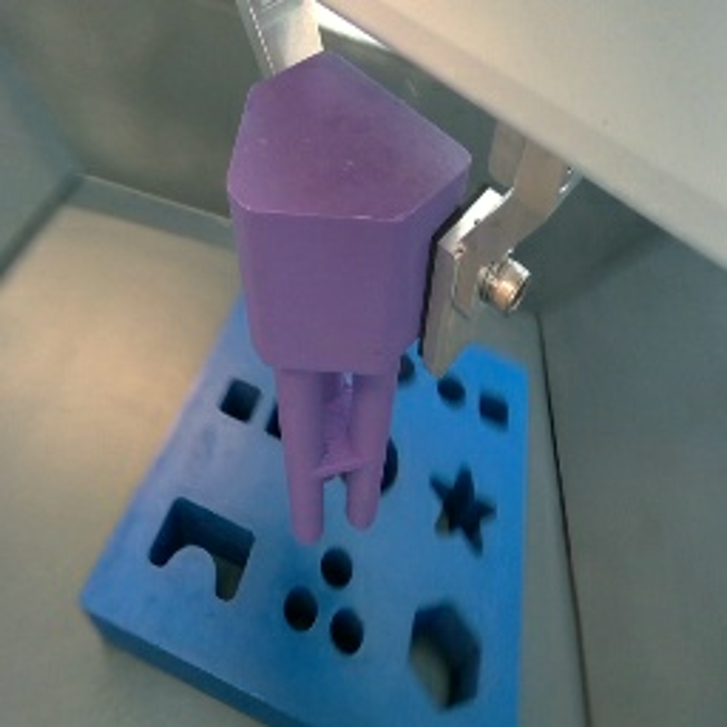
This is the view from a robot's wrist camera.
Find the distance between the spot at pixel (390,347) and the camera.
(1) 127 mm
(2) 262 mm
(1)

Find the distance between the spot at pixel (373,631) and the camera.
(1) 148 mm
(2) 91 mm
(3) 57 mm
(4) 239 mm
(4)

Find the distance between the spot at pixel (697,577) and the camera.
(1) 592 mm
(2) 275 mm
(2)

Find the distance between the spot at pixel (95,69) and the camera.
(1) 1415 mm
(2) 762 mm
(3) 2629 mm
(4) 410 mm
(4)

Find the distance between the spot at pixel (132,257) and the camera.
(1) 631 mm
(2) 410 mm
(2)

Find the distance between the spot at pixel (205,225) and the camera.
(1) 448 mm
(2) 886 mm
(1)

